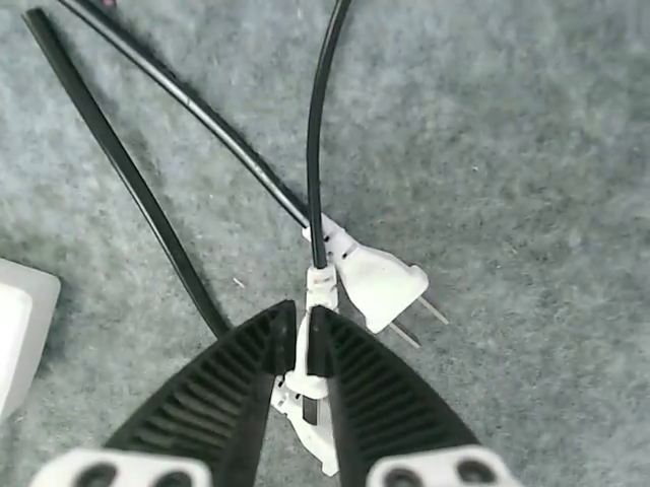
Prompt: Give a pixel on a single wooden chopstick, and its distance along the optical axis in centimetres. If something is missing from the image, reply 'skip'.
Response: skip

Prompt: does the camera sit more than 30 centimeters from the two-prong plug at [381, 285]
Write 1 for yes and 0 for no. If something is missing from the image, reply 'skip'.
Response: 0

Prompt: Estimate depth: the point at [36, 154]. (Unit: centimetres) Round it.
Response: 14

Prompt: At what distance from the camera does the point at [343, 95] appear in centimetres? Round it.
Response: 13

